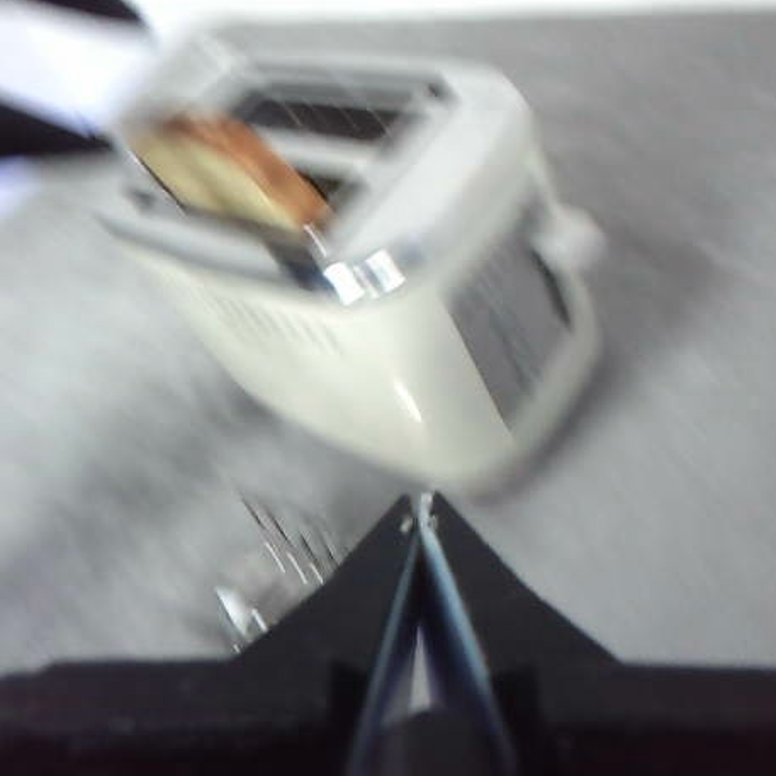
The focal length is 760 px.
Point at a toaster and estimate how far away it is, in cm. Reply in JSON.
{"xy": [425, 333], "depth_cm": 33.6}
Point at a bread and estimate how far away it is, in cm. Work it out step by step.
Position in the image: (209, 160)
Opposite edges: (169, 122), (284, 229)
Size in the image = sqrt((284 - 169)**2 + (229 - 122)**2) = 157 px
Actual size ~ 7.1 cm
Distance = focal length * actual size / size in the image = 760 * 7.1 / 157 = 34.4 cm
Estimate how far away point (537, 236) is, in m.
0.36
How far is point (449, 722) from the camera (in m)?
0.08
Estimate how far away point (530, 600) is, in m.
0.09
